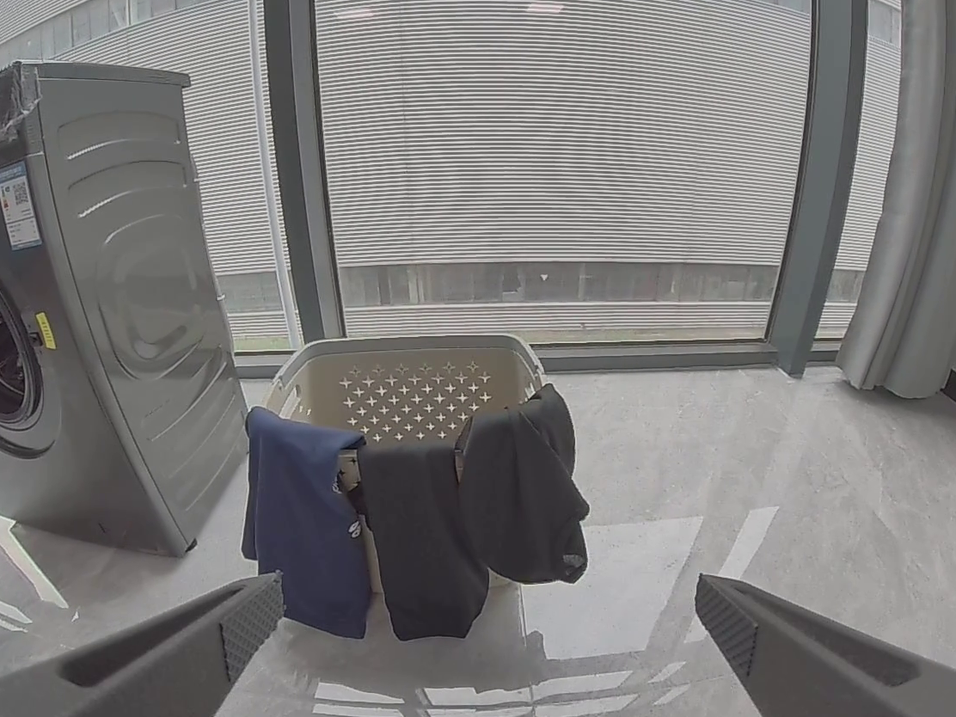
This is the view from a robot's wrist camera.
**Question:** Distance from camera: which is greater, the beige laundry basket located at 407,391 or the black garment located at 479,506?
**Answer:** beige laundry basket

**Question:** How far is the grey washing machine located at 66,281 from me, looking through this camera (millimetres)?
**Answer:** 460

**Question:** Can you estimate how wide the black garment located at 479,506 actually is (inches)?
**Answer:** 5.4

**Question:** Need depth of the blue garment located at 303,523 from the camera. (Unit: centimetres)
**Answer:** 50.5

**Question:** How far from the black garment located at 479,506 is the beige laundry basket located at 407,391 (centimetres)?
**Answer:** 30.3

